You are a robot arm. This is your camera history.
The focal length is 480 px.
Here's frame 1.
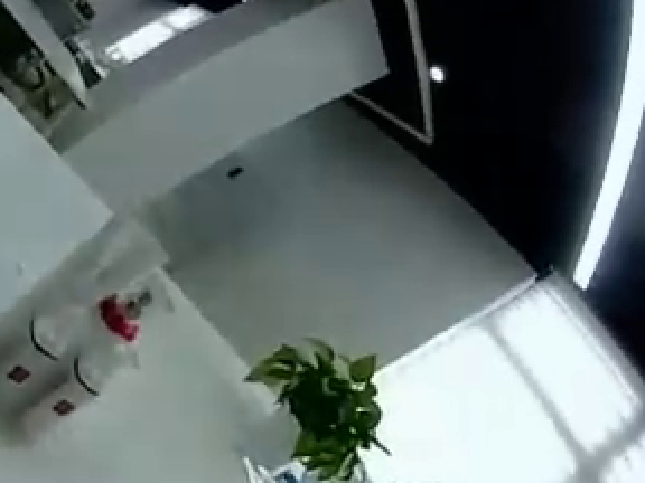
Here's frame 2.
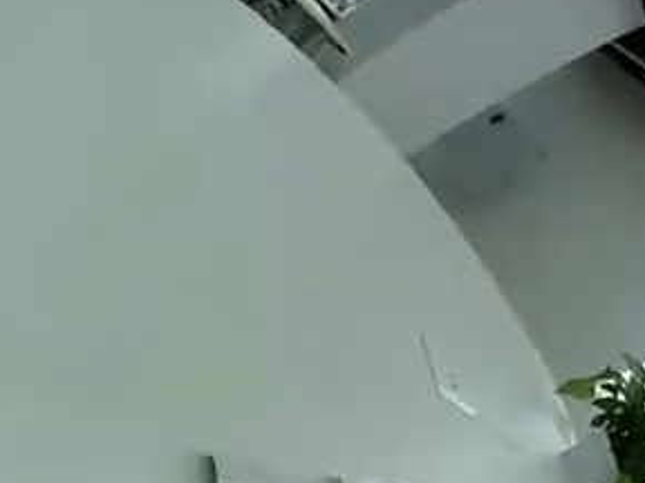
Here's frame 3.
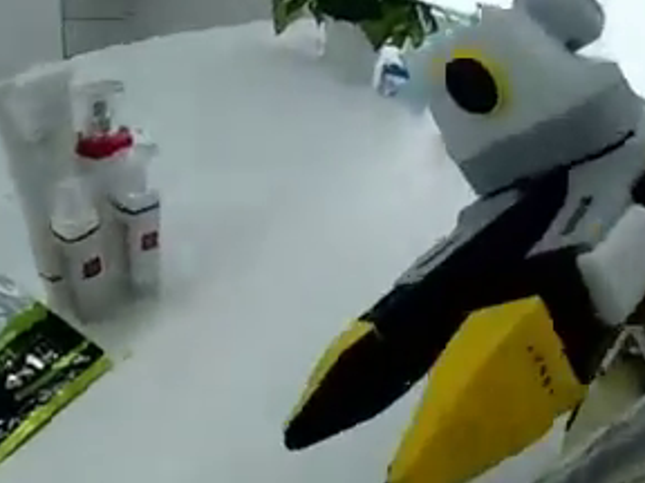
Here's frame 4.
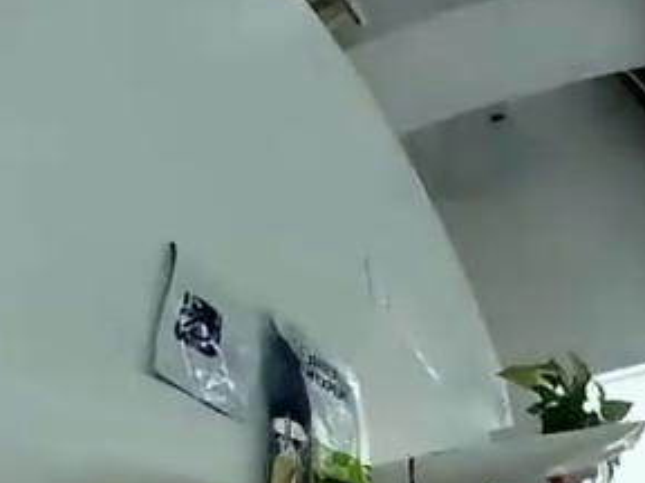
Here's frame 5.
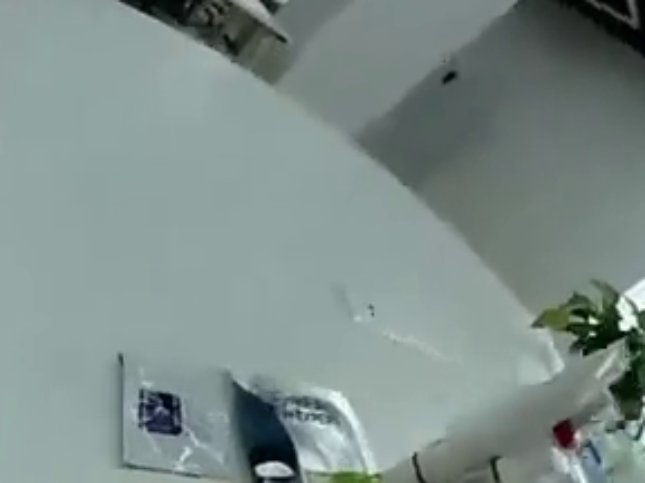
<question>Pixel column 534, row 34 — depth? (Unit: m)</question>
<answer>The z-distance from the camera to pixel column 534, row 34 is 3.13 meters.</answer>
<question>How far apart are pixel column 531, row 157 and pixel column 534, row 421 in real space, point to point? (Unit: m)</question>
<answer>Measured in 3D, the distance from pixel column 531, row 157 to pixel column 534, row 421 is 2.96 meters.</answer>
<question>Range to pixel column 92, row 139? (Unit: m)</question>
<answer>The distance between the lens and pixel column 92, row 139 is 0.32 meters.</answer>
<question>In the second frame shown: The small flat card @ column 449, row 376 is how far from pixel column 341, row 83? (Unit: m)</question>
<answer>The estimated distance from the small flat card @ column 449, row 376 to pixel column 341, row 83 is 2.31 meters.</answer>
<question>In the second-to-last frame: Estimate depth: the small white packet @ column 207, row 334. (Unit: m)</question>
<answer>Along the camera's viewing axis, the small white packet @ column 207, row 334 is 0.19 meters out.</answer>
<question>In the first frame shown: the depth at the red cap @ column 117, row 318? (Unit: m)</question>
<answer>The estimated depth of the red cap @ column 117, row 318 from the camera is 0.34 meters.</answer>
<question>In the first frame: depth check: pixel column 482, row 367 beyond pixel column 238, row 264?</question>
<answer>No.</answer>
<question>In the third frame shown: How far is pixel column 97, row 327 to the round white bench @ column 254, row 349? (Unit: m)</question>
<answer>The straight-line distance between pixel column 97, row 327 and the round white bench @ column 254, row 349 is 0.12 meters.</answer>
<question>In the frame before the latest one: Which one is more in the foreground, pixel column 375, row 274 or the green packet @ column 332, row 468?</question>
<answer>Measured from the camera, the closer of pixel column 375, row 274 and the green packet @ column 332, row 468 is the green packet @ column 332, row 468.</answer>
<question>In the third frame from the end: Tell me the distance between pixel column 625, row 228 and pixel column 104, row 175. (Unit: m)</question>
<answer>A string stretched from pixel column 625, row 228 to pixel column 104, row 175 would measure 0.30 meters.</answer>
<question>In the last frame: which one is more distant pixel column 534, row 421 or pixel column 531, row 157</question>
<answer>Of pixel column 534, row 421 and pixel column 531, row 157, the more remote from the camera is pixel column 531, row 157.</answer>
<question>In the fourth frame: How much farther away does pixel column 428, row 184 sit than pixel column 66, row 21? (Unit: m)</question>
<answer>The extra depth of pixel column 428, row 184 over pixel column 66, row 21 is 3.20 meters.</answer>
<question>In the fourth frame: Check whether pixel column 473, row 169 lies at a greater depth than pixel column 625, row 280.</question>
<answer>Yes.</answer>
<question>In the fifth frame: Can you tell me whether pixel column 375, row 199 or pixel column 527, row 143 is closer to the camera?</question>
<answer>Between pixel column 527, row 143 and pixel column 375, row 199, the nearer to the camera turns out to be pixel column 375, row 199.</answer>
